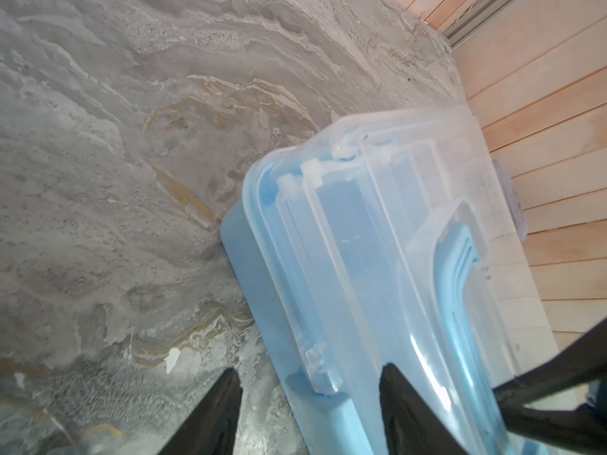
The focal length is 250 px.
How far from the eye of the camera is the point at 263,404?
0.570 feet

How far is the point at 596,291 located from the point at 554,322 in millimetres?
96

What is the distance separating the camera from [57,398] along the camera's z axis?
12.3 centimetres

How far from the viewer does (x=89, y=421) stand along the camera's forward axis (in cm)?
12.7

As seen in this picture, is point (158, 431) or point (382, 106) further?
point (382, 106)

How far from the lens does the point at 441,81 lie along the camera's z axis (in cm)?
48.1

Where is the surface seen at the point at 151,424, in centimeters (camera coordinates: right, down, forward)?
(-8.4, 10.2, 14.0)

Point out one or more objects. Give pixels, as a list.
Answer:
- clear lid (367, 243)

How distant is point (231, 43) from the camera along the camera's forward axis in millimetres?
226

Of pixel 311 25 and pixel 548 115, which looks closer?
pixel 311 25

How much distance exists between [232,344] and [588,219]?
26.33 inches

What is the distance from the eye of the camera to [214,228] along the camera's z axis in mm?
182

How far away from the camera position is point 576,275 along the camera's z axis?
493mm

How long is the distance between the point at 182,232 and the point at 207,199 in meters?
0.029

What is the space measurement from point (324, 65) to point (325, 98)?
4.2cm

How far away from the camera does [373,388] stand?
4.44 inches

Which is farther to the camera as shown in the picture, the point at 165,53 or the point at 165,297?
the point at 165,53

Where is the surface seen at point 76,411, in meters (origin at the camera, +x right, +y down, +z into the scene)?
(-0.112, 0.085, 0.125)
